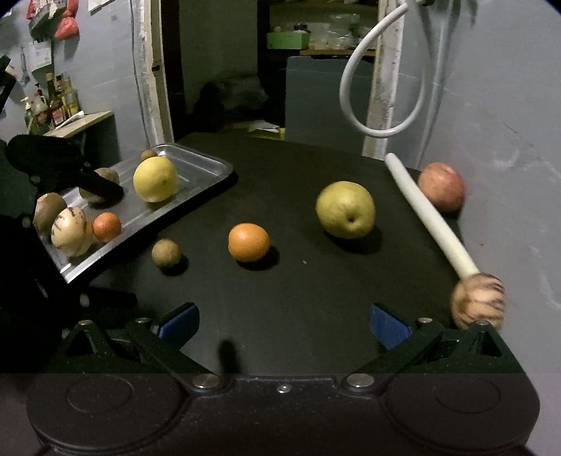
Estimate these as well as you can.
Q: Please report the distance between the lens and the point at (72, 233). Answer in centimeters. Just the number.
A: 20.1
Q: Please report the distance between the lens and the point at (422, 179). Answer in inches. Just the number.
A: 11.6
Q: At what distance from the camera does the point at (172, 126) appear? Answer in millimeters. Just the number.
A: 880
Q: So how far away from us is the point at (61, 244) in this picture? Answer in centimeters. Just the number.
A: 19.7
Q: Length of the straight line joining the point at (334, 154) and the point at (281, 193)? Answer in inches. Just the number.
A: 5.7
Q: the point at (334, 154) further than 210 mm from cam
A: Yes.
